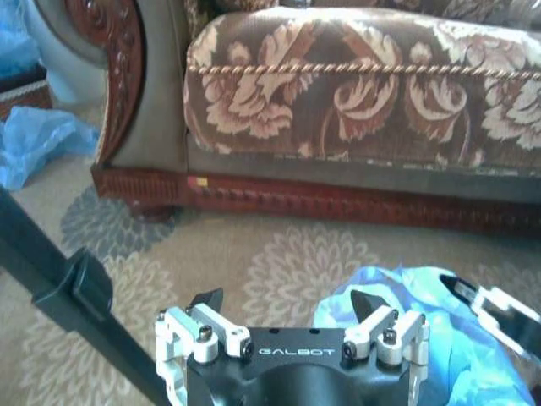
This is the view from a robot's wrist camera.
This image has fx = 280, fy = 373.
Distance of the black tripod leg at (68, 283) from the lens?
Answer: Estimated at 7.3 inches.
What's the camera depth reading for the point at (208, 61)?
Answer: I'd say 22.7 inches.
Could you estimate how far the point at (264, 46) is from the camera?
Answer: Roughly 22.6 inches.
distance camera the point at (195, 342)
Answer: Approximately 4.8 inches.
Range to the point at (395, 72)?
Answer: The camera is 22.7 inches from the point at (395, 72).
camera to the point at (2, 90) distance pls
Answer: Somewhere near 36.7 inches.
